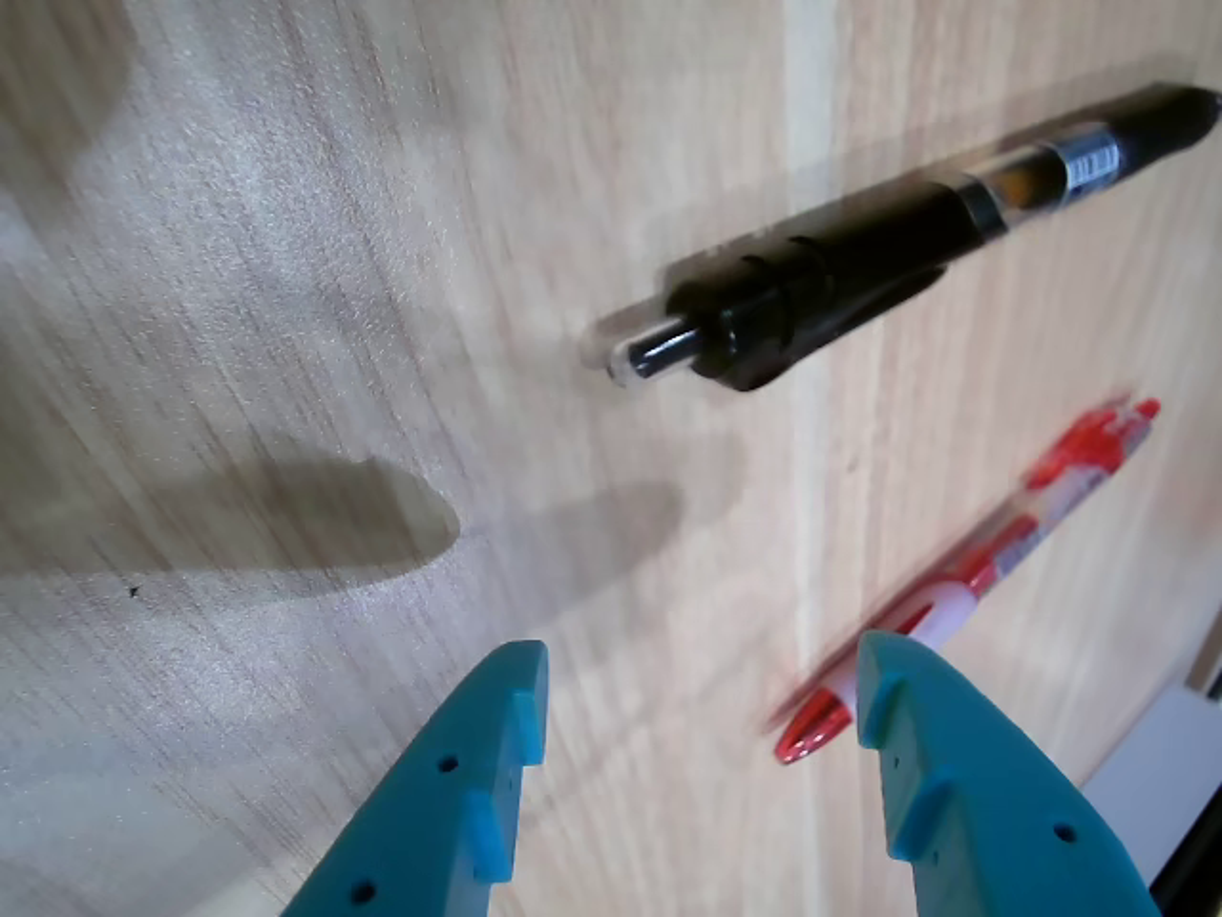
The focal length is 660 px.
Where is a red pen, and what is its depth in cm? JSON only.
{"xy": [976, 572], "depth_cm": 23.2}
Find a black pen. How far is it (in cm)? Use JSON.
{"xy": [860, 249], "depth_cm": 12.8}
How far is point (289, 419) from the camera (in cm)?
10.2
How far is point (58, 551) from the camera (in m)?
0.095
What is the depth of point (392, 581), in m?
0.125
